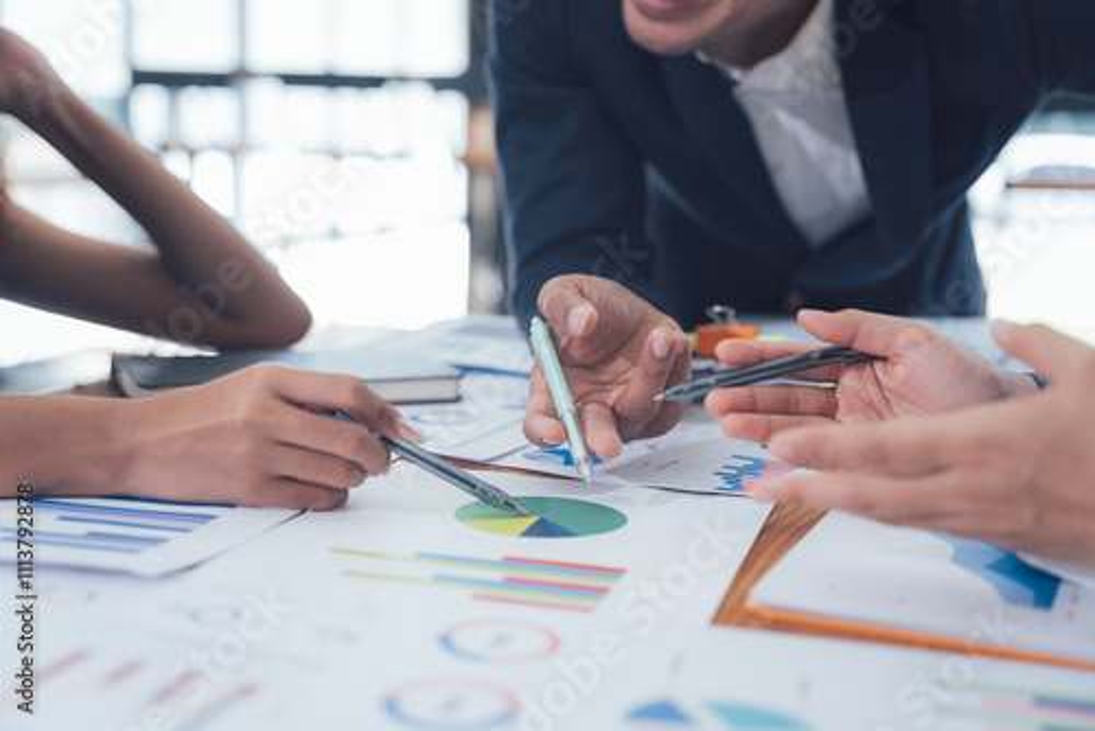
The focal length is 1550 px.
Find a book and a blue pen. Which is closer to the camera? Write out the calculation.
Book: pixel (355, 362), depth ≈ 116.5 cm
Blue pen: pixel (561, 397), depth ≈ 93.5 cm
Comparison: 93.5 < 116.5
Closer: blue pen
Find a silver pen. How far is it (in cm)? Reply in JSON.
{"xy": [443, 469], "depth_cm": 83.8}
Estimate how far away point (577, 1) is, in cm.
133.9
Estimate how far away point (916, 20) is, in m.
1.28
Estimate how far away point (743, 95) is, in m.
1.38
